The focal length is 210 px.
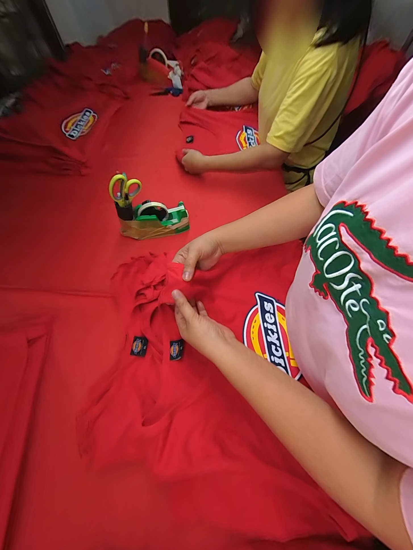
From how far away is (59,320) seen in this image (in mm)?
495

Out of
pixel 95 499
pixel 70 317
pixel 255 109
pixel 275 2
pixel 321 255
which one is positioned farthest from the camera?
pixel 255 109

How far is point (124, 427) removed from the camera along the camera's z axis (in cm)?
35.7

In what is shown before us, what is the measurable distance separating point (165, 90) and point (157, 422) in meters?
1.37

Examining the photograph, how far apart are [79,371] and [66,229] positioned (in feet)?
1.53

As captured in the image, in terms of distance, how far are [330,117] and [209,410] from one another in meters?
0.86

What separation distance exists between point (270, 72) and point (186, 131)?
1.162 feet

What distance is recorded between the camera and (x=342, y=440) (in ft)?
0.78

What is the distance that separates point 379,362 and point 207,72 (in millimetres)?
1396

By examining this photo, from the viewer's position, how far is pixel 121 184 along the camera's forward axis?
0.48 metres

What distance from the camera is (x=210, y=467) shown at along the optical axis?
326mm

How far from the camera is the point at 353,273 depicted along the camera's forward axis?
21.1 centimetres

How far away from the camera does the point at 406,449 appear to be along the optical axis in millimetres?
158

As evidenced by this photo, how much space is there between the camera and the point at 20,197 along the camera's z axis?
0.68m

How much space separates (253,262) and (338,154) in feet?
0.93

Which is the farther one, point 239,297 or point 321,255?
point 239,297

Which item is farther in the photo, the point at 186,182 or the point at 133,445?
the point at 186,182

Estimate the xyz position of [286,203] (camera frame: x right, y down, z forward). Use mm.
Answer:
(160, -144, 410)

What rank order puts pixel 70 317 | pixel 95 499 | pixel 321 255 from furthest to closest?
1. pixel 70 317
2. pixel 95 499
3. pixel 321 255

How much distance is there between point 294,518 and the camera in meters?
0.31

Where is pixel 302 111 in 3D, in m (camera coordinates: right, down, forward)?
(0.263, -0.448, 0.560)

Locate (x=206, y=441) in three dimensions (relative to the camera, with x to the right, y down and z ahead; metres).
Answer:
(0.000, 0.280, 0.344)

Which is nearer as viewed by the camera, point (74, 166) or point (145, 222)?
point (145, 222)
